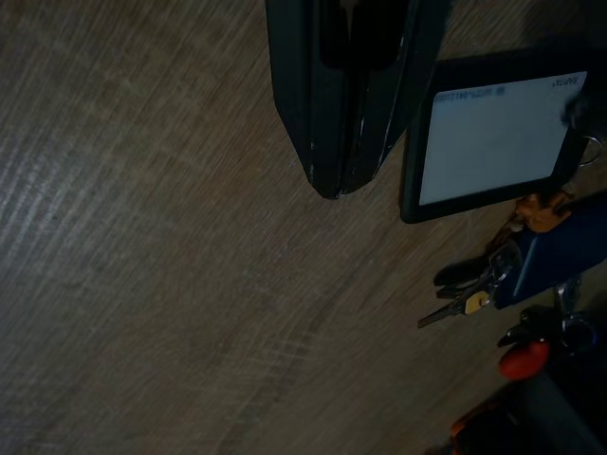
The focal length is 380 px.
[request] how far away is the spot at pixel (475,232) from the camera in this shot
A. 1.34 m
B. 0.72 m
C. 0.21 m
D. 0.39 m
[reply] C
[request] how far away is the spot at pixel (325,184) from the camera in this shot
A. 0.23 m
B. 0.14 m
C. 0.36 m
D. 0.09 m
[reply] D
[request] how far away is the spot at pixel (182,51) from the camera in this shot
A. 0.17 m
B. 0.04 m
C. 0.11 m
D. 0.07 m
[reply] C
